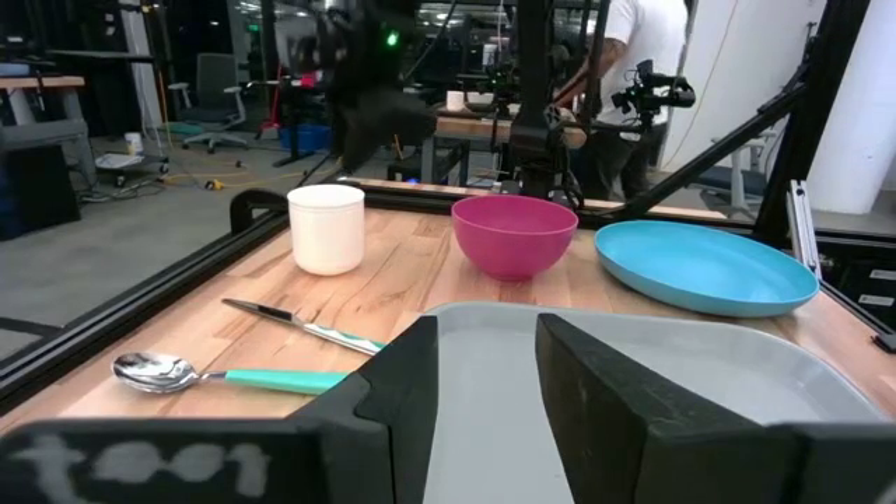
<question>Would pushing the knife at (361, 345) to the left, as seen from the camera, move it toward the spoon at (157, 373)?</question>
<answer>yes</answer>
<question>If every pixel's y is replaced by the image height minus y, which side of the spoon at (157, 373) does the knife at (361, 345) land on, right or left?</question>
<answer>right</answer>
